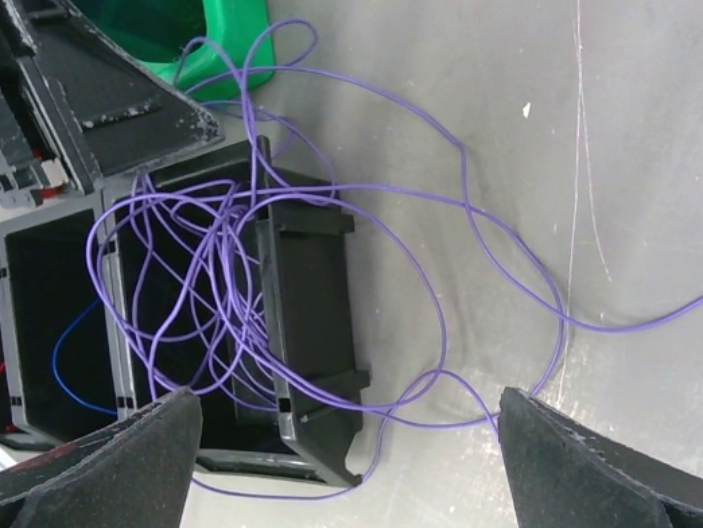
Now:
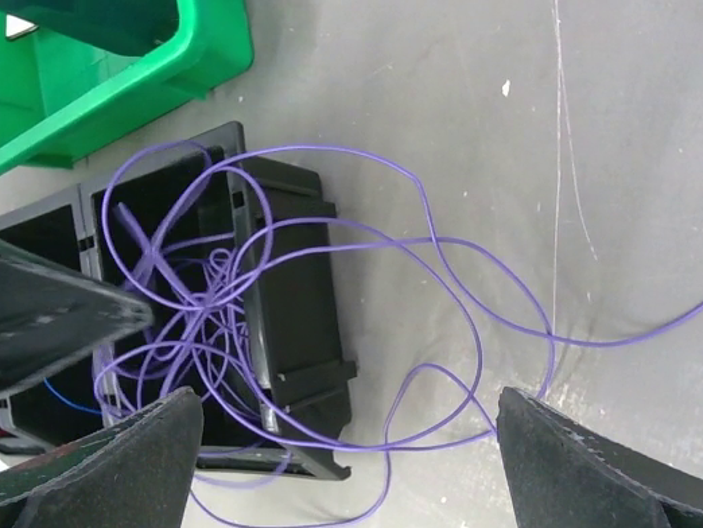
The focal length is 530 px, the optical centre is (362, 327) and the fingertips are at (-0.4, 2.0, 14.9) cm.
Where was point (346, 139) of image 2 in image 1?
[367, 153]
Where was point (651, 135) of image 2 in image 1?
[668, 162]
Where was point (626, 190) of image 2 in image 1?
[642, 215]
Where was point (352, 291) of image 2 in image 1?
[367, 302]
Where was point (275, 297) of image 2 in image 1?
[293, 306]
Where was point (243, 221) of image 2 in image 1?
[267, 233]
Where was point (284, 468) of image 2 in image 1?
[296, 473]
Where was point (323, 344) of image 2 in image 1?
[338, 353]
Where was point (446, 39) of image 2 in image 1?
[469, 58]
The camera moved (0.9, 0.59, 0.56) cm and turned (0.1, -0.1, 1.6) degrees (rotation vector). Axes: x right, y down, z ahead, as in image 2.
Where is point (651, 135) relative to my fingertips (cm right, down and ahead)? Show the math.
Same point in image 1: (668, 162)
Lens distortion: small
Without the rotation = (668, 162) rotated by (-0.1, 0.1, -1.6) degrees = (664, 154)
Parallax in y = 154 - 135 = 19 px
Pixels from centre = 154 - 327 = -173 px
Depth = (focal length · move down - pixels from centre · move ahead) / parallax = (530 · 0.59 - (-173) · 0.56) / 19 = (312.7 - (-96.88)) / 19 = 409.58 / 19 = 21.6 cm
Right of the camera ≈ 12.0 cm
Down from the camera ≈ -8.0 cm
Offset = (right, down, depth) - fingertips = (12.0, -8.0, 21.6) - (-0.4, 2.0, 14.9) = (12.4, -10.0, 6.7) cm
Between the fingers? no
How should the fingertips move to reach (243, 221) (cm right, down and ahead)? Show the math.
Same point in image 1: (267, 233)
Lens distortion: small
Without the rotation = (267, 233) rotated by (-0.1, 0.1, -1.6) degrees = (265, 237)
Parallax in x = 265 - 243 = 22 px
Pixels from centre = 265 - 362 = -97 px
Depth = (focal length · move right - pixels from centre · move ahead) / parallax = (530 · 0.9 - (-97) · 0.56) / 22 = (477 - (-54.32)) / 22 = 531.32 / 22 = 24.2 cm
Right of the camera = (x - centre x) · depth / focal length = (243 - 362) · 24.2 / 530 = -5.4 cm
Down from the camera = (y - centre y) · depth / focal length = (221 - 327) · 24.2 / 530 = -4.8 cm
Offset = (right, down, depth) - fingertips = (-5.4, -4.8, 24.2) - (-0.4, 2.0, 14.9) = (-5.0, -6.8, 9.3) cm
Between the fingers? no
